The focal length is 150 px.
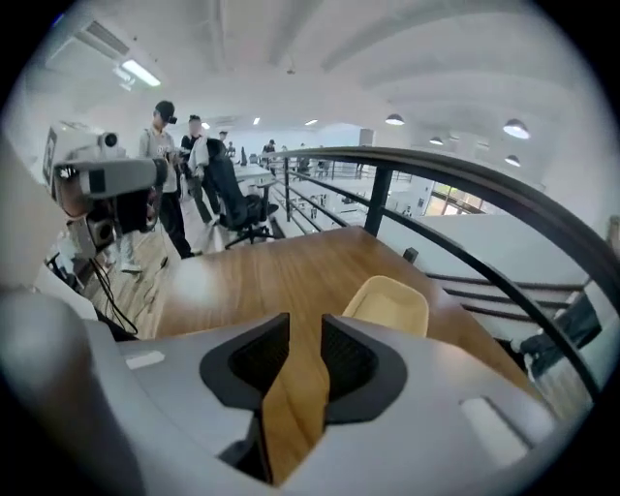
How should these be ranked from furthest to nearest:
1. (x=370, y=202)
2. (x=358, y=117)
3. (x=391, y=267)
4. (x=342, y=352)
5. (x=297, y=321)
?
1. (x=358, y=117)
2. (x=370, y=202)
3. (x=391, y=267)
4. (x=297, y=321)
5. (x=342, y=352)

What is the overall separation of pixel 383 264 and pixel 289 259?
241 millimetres

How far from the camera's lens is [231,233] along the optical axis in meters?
1.942

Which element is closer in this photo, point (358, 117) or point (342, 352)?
point (342, 352)

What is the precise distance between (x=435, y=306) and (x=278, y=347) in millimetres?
325

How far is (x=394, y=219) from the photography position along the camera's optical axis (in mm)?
527

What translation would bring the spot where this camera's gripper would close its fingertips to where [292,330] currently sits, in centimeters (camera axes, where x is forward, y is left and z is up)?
(10.9, 2.0, -8.5)

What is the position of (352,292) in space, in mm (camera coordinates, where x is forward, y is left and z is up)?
(281, -87, -95)

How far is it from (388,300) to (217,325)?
12.41 inches

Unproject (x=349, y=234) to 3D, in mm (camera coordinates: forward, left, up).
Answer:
(476, -134, 34)

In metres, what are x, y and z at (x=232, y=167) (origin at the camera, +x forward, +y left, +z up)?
(0.953, 0.578, 0.586)

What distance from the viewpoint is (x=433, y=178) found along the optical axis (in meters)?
0.309

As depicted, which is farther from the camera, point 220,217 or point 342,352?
point 220,217

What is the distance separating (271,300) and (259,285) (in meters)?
0.051

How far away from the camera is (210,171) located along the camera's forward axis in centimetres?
90.6

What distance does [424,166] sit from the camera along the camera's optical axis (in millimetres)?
316

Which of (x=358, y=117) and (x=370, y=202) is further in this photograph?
(x=358, y=117)

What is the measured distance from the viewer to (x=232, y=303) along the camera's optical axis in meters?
0.250

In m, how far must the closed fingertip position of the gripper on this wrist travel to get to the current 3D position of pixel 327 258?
0.272

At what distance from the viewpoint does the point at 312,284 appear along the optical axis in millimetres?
299

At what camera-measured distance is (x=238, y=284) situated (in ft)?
0.954

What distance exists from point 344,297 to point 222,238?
2015 mm

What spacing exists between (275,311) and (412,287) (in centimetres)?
29.4

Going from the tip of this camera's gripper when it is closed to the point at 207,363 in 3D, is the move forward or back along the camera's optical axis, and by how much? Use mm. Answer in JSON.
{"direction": "back", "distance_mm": 62}

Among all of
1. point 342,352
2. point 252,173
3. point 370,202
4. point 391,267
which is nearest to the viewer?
point 342,352

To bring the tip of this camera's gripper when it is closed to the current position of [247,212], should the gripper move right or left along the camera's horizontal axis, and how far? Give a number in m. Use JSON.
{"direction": "left", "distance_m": 0.541}

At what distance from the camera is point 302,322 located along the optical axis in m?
0.229
